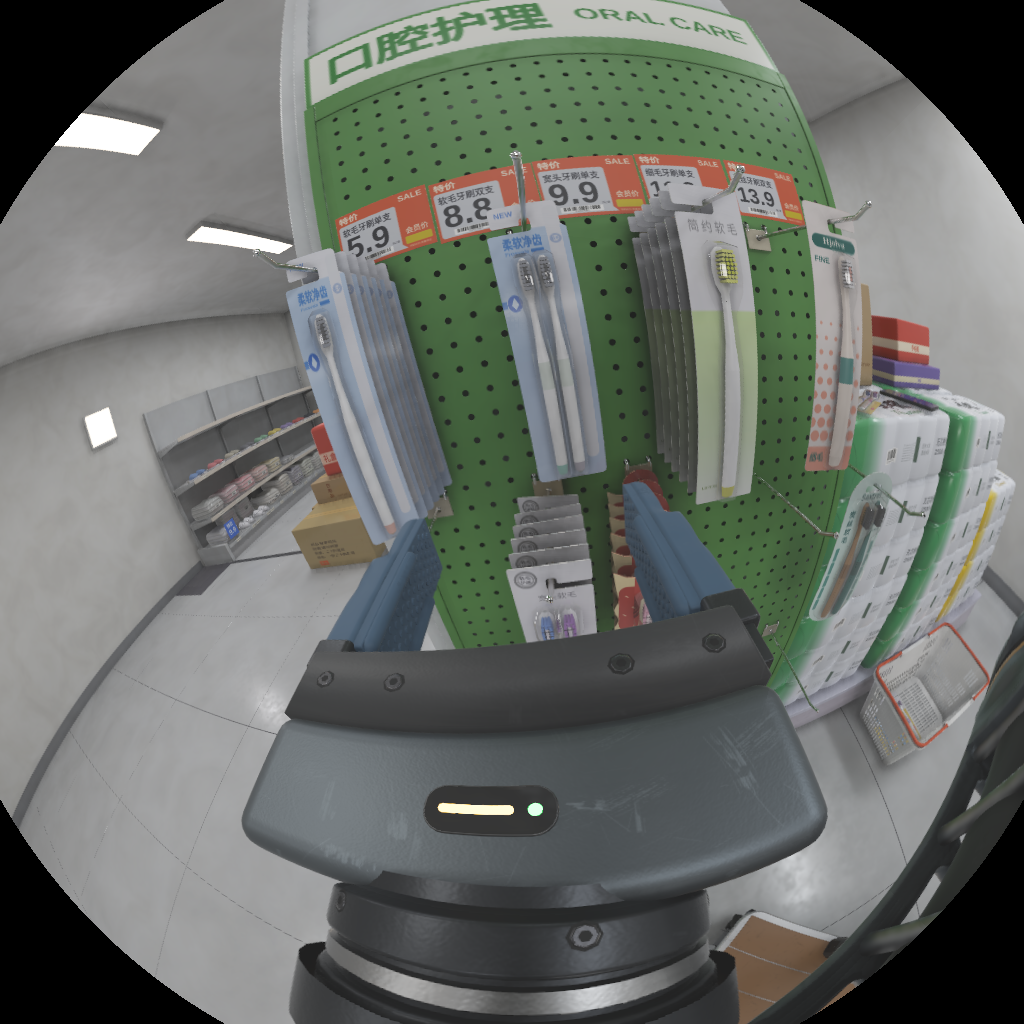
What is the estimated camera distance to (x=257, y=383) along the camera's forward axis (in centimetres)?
389.6

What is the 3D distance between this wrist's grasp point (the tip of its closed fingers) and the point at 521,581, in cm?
10.7

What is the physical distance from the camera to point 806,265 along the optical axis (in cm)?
22.8

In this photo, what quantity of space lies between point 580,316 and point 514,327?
0.168 ft

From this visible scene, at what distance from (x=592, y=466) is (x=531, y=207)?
221mm

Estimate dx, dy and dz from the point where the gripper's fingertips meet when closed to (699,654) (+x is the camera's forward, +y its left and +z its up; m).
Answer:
(-0.101, -0.026, -0.018)

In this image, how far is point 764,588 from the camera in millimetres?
433

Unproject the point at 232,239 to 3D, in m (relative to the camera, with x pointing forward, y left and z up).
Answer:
(1.563, 2.216, 2.160)

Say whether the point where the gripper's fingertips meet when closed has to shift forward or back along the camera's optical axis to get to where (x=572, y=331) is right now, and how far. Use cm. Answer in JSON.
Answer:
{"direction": "forward", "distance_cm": 9.0}

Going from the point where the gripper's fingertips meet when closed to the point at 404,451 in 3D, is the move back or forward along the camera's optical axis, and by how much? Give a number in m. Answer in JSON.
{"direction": "forward", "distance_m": 0.133}

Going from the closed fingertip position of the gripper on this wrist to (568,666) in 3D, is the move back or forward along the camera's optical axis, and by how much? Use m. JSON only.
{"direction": "back", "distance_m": 0.095}

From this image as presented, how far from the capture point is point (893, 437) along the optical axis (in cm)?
33.8

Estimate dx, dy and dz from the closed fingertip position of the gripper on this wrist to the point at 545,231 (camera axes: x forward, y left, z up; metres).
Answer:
(0.050, -0.018, 0.215)

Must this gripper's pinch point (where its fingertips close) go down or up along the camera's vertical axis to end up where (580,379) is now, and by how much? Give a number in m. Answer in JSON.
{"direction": "up", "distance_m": 0.112}

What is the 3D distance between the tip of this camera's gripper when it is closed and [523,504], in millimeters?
194

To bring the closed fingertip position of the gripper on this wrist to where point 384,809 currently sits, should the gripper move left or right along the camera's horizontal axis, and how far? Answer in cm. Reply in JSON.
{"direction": "left", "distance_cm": 2.5}

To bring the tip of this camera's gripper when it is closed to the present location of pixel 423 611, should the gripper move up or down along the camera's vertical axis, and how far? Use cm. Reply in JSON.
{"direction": "down", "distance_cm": 3.1}

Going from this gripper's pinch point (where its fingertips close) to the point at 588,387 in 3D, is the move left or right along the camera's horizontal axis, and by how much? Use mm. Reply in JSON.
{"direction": "right", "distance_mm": 54}

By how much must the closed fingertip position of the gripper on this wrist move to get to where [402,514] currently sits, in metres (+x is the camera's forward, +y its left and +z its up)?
(0.139, 0.100, 0.005)
